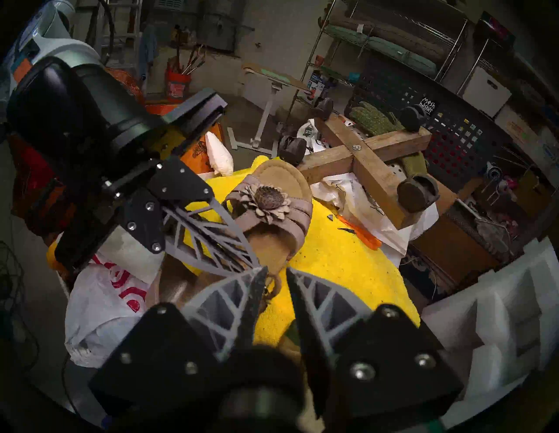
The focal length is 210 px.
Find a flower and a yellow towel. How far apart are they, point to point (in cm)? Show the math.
Flower: at (270, 203), depth ≈ 22.0 cm
Yellow towel: at (332, 254), depth ≈ 29.5 cm
Offset in the image plane ≈ 11.0 cm
Depth offset = 29.5 − 22.0 = 7.5 cm
Straight-line distance = √(offset in the image plane² + depth offset²) = √(11.0² + 7.5²) = 13.3 cm
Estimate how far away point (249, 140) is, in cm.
238.9
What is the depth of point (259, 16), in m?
2.689
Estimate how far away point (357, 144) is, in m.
0.392
